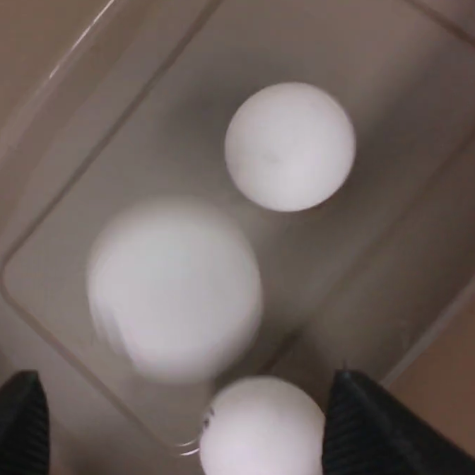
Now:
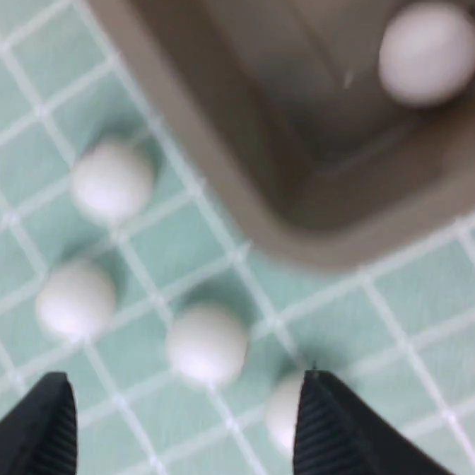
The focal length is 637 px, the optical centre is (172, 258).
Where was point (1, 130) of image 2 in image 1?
out of view
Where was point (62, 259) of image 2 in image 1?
out of view
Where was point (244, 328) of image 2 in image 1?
out of view
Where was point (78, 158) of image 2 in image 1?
out of view
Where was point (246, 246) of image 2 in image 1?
out of view
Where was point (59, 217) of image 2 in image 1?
out of view
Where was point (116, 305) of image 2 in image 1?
out of view
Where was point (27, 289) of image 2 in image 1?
out of view
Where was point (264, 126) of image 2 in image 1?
out of view
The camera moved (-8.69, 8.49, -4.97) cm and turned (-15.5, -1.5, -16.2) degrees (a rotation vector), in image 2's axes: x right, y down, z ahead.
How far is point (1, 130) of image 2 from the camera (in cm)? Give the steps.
Same point in image 1: out of view, so can't triangulate
Estimated depth ≈ 33.3 cm
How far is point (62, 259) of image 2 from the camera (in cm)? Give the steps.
Same point in image 1: out of view, so can't triangulate
Estimated depth ≈ 33.3 cm
